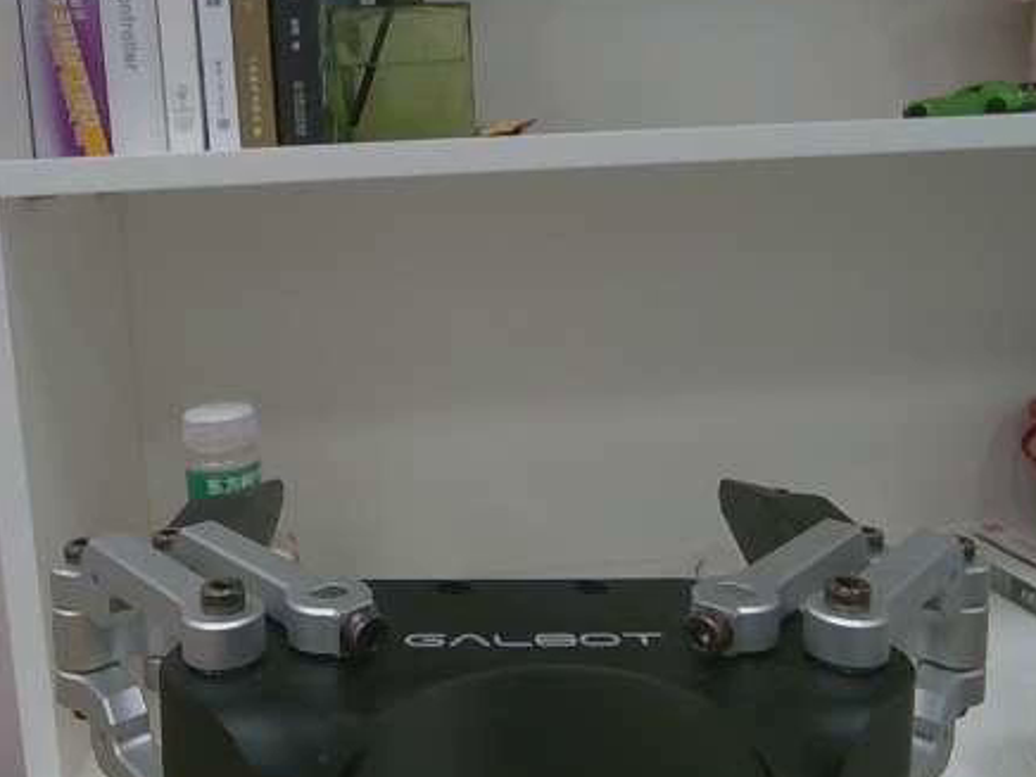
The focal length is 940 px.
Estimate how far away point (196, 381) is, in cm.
73.0
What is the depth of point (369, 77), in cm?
59.4
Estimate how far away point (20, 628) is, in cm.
48.9
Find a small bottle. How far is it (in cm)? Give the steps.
Pixel: (222, 436)
Edge pixels: (192, 453), (258, 447)
Apparent span = √((258 − 192)² + (453 − 447)²) = 66 px
Real span ≈ 3.8 cm
Distance from the camera = focal length × real span ÷ apparent span = 940 × 3.8 ÷ 66 = 54.1 cm
